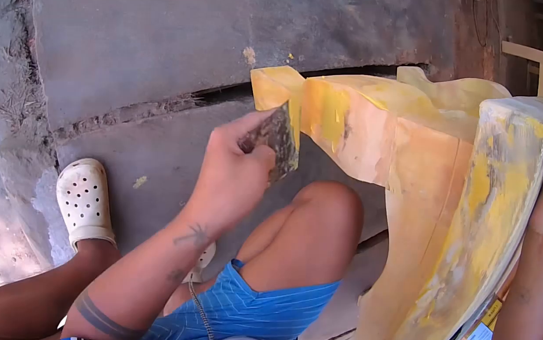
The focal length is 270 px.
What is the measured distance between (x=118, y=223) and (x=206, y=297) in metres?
0.25

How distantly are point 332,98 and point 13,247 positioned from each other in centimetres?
88.5

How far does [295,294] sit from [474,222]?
11.32 inches

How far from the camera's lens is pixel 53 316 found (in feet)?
0.75

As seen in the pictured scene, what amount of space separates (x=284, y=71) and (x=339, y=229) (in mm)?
284

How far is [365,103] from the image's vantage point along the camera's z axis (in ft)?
0.78

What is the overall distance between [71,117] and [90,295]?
33.2 cm

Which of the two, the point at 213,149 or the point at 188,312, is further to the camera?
the point at 188,312

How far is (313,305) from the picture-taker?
39.3 cm

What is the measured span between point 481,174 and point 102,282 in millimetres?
327

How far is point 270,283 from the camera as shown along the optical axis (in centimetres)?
36.9

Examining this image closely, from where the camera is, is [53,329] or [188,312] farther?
[188,312]

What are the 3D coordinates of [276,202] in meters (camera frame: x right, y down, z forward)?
(0.014, 0.079, 0.659)

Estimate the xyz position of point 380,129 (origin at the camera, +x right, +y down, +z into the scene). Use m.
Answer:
(0.104, -0.038, 0.239)

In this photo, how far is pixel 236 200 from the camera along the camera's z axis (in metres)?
0.21

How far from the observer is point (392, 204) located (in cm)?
25.6

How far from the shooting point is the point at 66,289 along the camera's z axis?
10.64 inches

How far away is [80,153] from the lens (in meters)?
0.41

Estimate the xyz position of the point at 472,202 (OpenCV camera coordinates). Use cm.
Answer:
(14.4, 2.2, 15.1)

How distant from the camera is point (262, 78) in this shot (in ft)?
1.51
